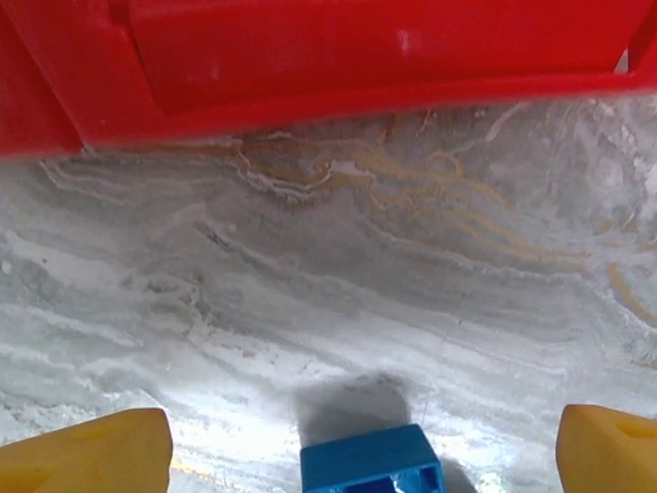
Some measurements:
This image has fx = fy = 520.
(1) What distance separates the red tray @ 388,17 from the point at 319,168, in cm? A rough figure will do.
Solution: 5 centimeters
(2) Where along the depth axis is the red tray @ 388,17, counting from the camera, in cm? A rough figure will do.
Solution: 8 centimeters
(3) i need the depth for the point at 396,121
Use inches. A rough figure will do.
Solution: 5 inches
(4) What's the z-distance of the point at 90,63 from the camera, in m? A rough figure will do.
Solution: 0.08 meters
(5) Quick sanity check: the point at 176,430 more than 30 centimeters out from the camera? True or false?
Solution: false
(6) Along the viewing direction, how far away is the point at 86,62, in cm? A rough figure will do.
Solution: 8 centimeters
